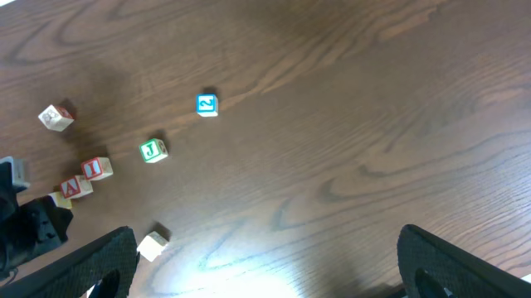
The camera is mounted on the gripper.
Determine the left-right offset of the green-lettered wooden cube from the fingertips. Give it in mm.

left 176

find the forward offset of the pale block near (76, 186) from the fingertips along the gripper's pointing direction
Give it in mm. Digits only.

288

Is the pale block near (76, 186) on the gripper's right or left side?

left

how far away is the green-lettered wooden cube from the camera in this shot
Give it in mm. Digits only.

429

